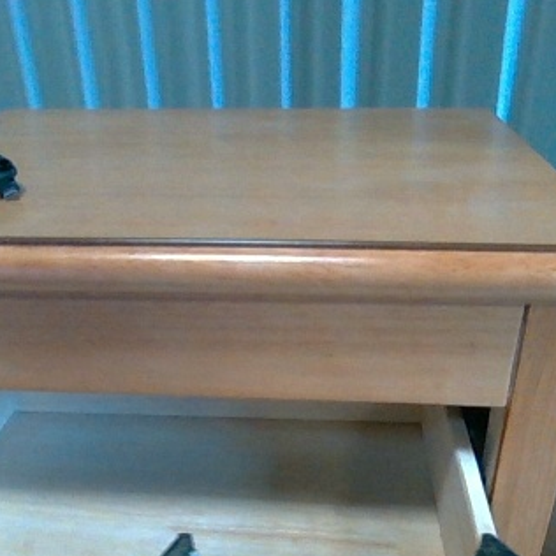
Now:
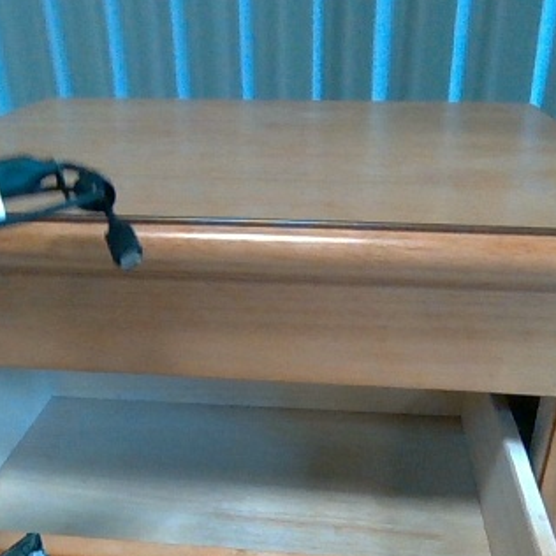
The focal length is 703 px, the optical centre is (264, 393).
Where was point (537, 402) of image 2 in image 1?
[487, 411]
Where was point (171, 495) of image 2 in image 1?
[131, 509]
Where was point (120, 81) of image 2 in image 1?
[90, 86]
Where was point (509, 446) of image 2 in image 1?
[460, 455]
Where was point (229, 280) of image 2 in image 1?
[174, 300]
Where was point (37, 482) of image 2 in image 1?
out of view
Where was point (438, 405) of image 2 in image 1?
[398, 412]
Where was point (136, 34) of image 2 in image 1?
[104, 38]
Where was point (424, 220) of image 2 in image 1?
[365, 237]
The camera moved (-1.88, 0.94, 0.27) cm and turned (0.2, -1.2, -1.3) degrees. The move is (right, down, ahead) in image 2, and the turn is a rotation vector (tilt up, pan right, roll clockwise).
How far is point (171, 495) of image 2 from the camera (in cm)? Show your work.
In image 1: (131, 509)
Lens distortion: small
With the camera's turn undone = (131, 509) rotated by (-0.2, 1.2, 1.3) degrees = (144, 508)
Parallax in x = 144 − 171 = -27 px
Pixels from centre = 144 − 264 = -120 px
Depth = (focal length × move right − pixels from centre × move ahead) ÷ parallax = (703 × (-1.88) − (-120) × 0.27) ÷ (-27) = (-1321.64 − (-32.4)) ÷ (-27) = -1289.24 ÷ (-27) = 47.7 cm
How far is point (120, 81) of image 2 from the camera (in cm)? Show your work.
In image 1: (90, 86)
Lens distortion: small
With the camera's turn undone = (90, 86) rotated by (-0.2, 1.2, 1.3) degrees = (113, 87)
Parallax in x = 113 − 120 = -7 px, too small to triangulate
Depth ≈ 157.6 cm
